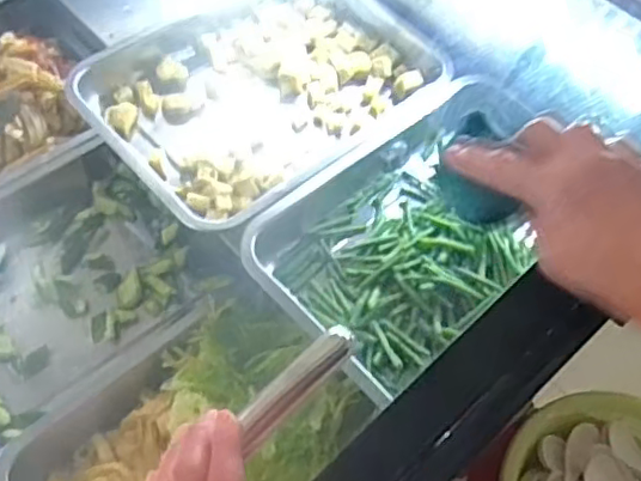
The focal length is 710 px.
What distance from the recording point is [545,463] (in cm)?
87.4

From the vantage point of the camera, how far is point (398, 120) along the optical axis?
735 millimetres

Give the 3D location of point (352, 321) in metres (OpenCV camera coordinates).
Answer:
(0.028, 0.072, 0.633)

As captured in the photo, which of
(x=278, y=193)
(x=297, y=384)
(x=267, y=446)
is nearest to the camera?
(x=297, y=384)

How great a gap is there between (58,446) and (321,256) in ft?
0.952

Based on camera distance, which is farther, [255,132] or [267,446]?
[255,132]

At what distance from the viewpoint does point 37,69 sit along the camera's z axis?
0.800m

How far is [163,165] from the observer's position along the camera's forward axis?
2.349ft

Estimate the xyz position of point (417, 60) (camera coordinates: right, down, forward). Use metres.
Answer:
(0.108, -0.201, 0.801)

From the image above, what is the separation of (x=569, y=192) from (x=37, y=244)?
563mm

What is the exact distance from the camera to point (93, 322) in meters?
0.707

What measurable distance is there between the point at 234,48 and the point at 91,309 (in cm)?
32.9

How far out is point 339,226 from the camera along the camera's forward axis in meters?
0.694

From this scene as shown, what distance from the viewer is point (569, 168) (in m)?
0.411

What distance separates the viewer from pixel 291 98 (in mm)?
781

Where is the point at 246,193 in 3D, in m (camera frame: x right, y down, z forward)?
(-0.072, -0.046, 0.698)

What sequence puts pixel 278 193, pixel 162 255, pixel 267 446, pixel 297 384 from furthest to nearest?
pixel 162 255 → pixel 278 193 → pixel 267 446 → pixel 297 384

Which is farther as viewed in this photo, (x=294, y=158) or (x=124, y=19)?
(x=124, y=19)

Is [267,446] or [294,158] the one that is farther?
[294,158]

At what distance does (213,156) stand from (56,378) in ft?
0.893

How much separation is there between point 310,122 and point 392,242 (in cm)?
17.9

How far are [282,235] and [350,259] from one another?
0.068 m

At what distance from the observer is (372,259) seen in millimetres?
668
